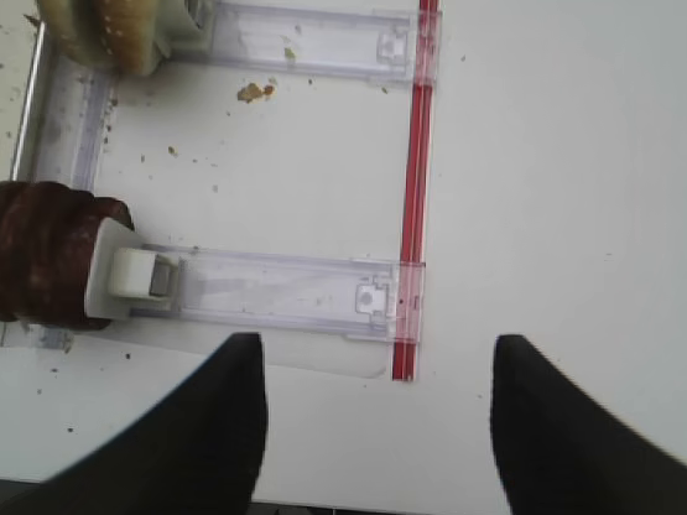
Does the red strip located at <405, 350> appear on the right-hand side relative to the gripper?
yes
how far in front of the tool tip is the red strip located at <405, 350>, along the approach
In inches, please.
5.7 in from the fingertips.
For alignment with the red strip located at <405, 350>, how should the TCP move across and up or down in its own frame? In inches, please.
It's 0.5 in right and 3.7 in down in the gripper's frame.
